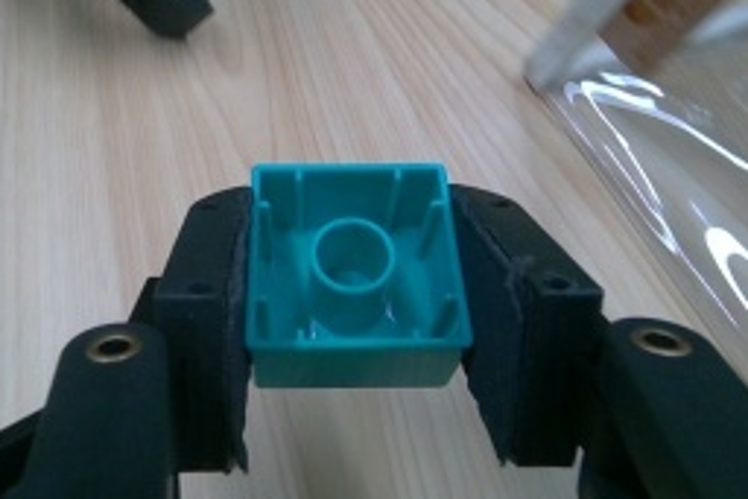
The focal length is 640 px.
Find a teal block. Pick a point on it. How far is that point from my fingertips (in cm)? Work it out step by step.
Where the fingertips would meet: at (347, 229), depth ≈ 11.2 cm
Teal block: at (355, 296), depth ≈ 8.6 cm
Forward = object depth - fingertip depth = 8.6 - 11.2 = -2.6 cm
Right of the fingertips ≈ -0.1 cm
Down from the fingertips ≈ 0.7 cm
Straight-line distance = sqrt(forward^2 + right^2 + down^2) = sqrt((-2.6)^2 + (-0.1)^2 + 0.7^2) = 2.7 cm
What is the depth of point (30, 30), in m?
0.215
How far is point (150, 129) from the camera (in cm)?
18.8
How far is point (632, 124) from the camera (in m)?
0.183
